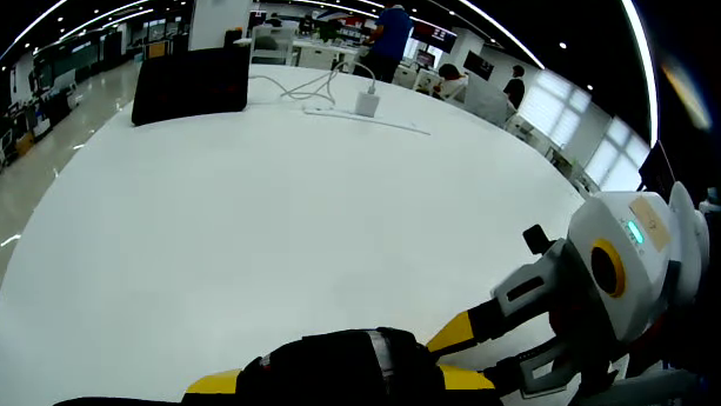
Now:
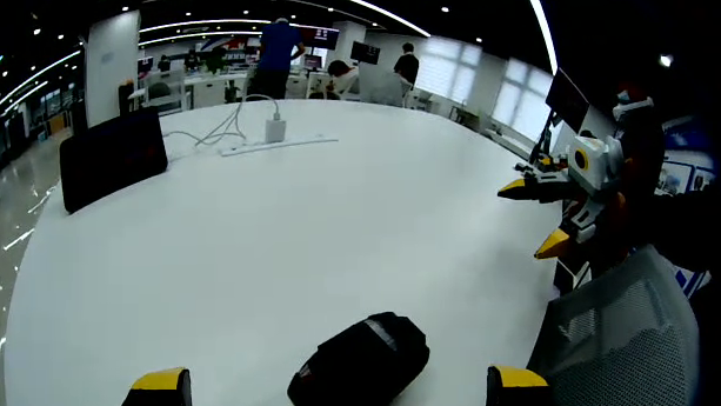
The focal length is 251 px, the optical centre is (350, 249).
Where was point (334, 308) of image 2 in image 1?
[353, 303]
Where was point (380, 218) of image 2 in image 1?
[445, 225]
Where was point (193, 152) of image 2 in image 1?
[276, 101]
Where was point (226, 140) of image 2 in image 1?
[313, 100]
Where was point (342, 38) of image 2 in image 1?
[459, 44]
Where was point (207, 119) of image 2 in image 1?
[299, 75]
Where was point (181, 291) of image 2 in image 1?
[202, 224]
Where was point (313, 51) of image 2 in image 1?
[428, 48]
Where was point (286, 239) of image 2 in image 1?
[334, 210]
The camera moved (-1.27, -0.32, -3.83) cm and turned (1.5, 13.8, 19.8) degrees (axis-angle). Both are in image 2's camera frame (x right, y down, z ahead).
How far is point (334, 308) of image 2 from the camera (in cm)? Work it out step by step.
In image 1: (353, 303)
Lens distortion: small
Corrected for the turn = (353, 303) rotated by (-1.5, -13.8, -19.8) degrees = (313, 317)
Shift in x = 313 - 334 = -21 px
Pixels from centre = 313 - 350 = -37 px
Depth = (focal length · move right - pixels from centre · move ahead) / shift = (251 · (-1.27) - (-37) · (-3.83)) / (-21) = (-318.77 - 141.71) / (-21) = -460.48 / (-21) = 21.9 cm
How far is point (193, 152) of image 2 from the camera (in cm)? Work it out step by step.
In image 1: (276, 101)
Lens distortion: too large to triangulate
Depth by eye ≈ 42.3 cm
